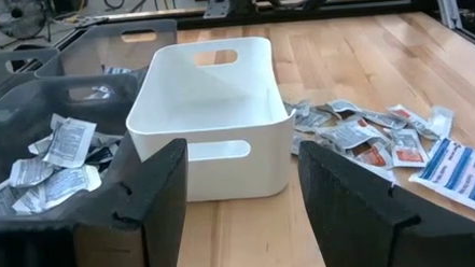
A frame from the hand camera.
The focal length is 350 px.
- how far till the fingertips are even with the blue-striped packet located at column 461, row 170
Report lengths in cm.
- 16.7 centimeters
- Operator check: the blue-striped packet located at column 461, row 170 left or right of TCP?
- right
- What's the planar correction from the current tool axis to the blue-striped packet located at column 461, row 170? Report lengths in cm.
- 20.7 centimeters right, 11.1 centimeters down
